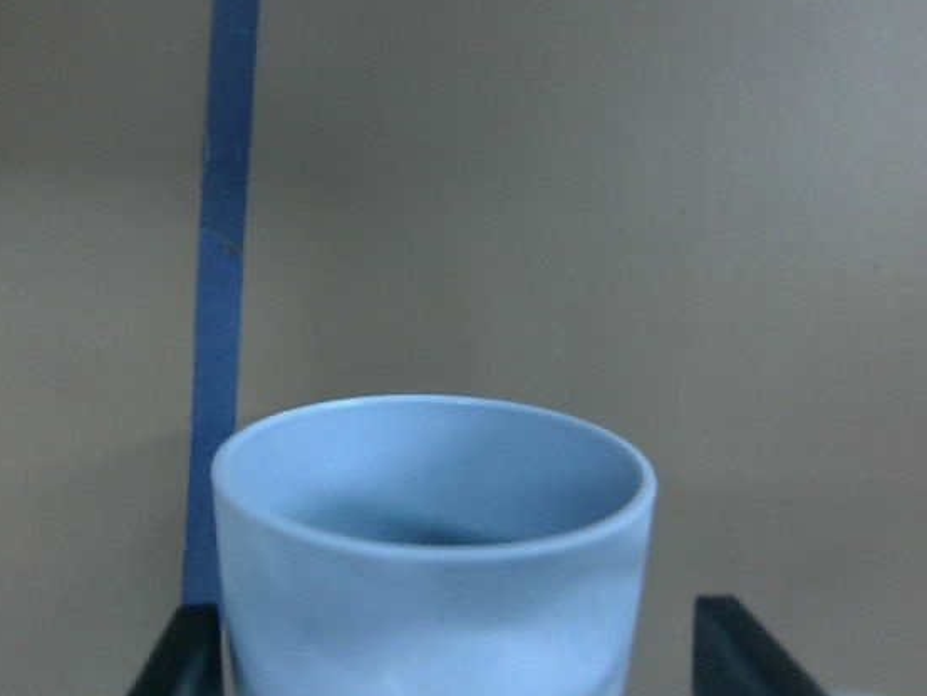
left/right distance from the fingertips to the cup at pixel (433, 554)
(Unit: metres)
0.005 metres left
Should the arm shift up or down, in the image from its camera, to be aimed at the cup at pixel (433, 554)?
up
